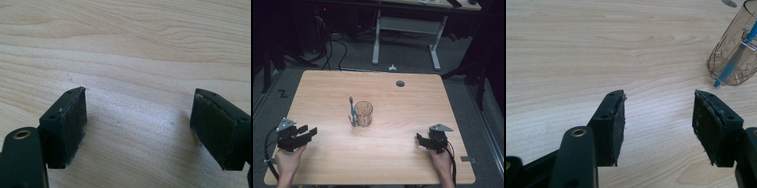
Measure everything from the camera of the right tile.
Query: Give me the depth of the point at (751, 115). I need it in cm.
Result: 23.3 centimeters, roughly.
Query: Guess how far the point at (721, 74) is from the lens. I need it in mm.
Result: The camera is 229 millimeters from the point at (721, 74).
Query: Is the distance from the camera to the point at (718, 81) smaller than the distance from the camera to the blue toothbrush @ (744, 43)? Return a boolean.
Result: false
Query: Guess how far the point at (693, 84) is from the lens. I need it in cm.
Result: I'd estimate 24.8 centimeters.
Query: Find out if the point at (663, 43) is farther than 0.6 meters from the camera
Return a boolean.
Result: false
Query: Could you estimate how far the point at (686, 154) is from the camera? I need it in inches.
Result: Approximately 7.2 inches.
